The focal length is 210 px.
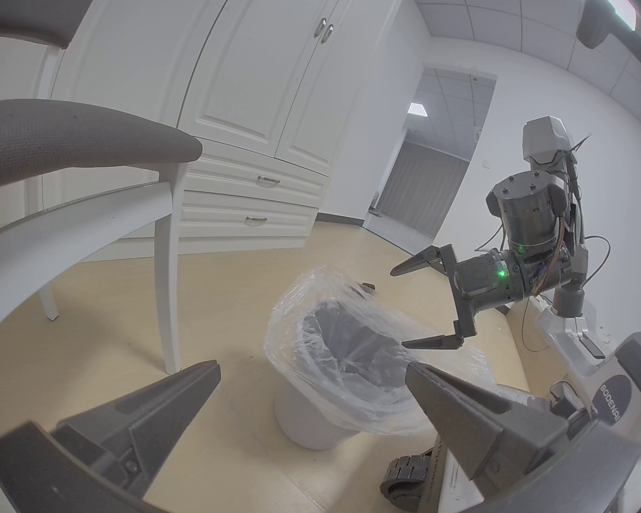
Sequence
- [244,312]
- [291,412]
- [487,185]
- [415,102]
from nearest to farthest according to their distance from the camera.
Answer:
[291,412] < [244,312] < [487,185] < [415,102]

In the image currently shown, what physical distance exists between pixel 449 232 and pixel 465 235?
17.6 cm

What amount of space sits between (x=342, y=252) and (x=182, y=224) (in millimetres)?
1039

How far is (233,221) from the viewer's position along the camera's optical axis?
32.12 inches

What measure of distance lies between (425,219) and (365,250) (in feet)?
14.616

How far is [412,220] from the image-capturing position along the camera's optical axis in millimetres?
5567

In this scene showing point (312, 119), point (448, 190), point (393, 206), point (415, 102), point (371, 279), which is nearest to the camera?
point (312, 119)

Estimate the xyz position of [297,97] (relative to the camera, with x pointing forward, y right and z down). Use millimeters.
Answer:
(716, -88, -646)

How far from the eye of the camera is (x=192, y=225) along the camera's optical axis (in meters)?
0.694

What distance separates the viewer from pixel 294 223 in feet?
3.545

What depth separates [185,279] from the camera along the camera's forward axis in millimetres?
612

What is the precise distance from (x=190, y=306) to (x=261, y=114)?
705mm

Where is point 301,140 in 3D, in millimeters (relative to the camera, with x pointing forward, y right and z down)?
(846, -81, -518)

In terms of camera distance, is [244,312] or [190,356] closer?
[190,356]

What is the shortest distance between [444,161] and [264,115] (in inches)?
238.53

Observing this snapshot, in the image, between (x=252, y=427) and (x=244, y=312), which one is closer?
(x=252, y=427)

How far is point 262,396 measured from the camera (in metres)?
0.376

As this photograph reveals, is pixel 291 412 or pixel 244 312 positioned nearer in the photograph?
pixel 291 412

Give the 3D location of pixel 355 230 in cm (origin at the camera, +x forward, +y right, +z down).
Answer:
(240.3, 40.9, -30.9)

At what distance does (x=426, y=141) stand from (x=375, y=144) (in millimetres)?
4566

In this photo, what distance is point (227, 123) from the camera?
590 millimetres

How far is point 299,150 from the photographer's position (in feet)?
2.855

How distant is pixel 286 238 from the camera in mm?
1102
